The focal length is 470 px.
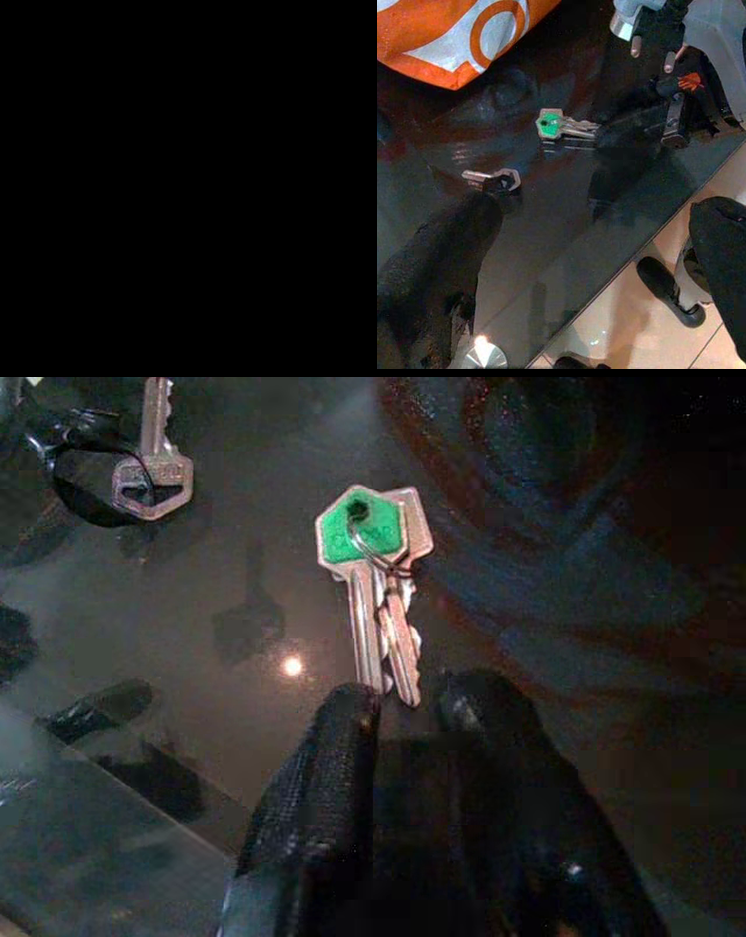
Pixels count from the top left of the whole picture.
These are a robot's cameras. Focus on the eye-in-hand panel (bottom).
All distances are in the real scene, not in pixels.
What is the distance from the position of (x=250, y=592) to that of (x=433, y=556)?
49 mm

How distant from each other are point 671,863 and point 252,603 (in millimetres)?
109

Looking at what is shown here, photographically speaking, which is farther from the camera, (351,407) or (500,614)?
(351,407)

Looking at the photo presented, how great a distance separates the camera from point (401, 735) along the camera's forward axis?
4.36 inches

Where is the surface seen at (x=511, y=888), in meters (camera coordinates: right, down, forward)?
(0.019, 0.033, 0.064)

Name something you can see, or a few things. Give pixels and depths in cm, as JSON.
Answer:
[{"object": "single silver key", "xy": [151, 464], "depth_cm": 12.5}, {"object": "keys", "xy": [377, 570], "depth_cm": 11.3}]

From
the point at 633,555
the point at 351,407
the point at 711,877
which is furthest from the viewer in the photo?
the point at 351,407

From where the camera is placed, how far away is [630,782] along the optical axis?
9.6 centimetres

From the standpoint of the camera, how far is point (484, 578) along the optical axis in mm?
116

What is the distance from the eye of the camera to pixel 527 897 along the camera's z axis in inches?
2.39

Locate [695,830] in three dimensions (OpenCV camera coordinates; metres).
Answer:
(0.064, 0.036, 0.092)

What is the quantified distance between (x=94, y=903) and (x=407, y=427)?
0.141 meters

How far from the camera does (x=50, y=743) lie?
0.118 metres

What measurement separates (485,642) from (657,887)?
2.33 inches

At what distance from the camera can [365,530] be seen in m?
0.111

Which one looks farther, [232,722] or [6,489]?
[6,489]

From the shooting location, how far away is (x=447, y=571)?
0.386 ft

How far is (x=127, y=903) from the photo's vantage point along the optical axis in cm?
10.3
